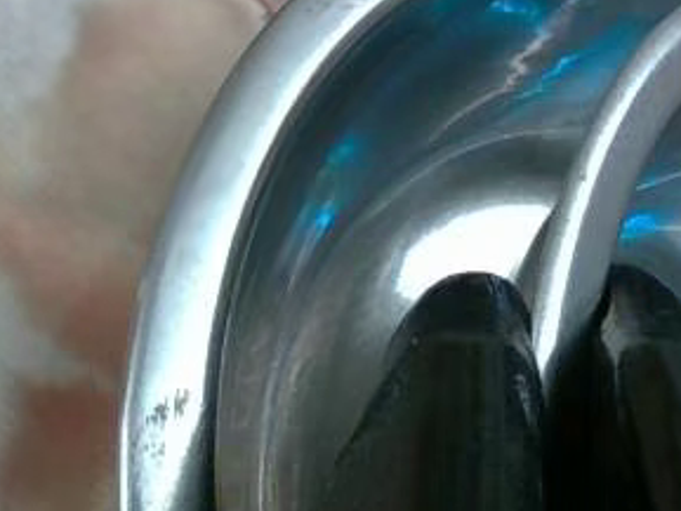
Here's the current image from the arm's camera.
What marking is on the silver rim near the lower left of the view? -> small dark specks or scuffs
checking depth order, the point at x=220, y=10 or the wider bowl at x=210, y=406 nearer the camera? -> wider bowl at x=210, y=406
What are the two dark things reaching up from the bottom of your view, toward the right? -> black gripper fingers
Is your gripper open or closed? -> mostly closed
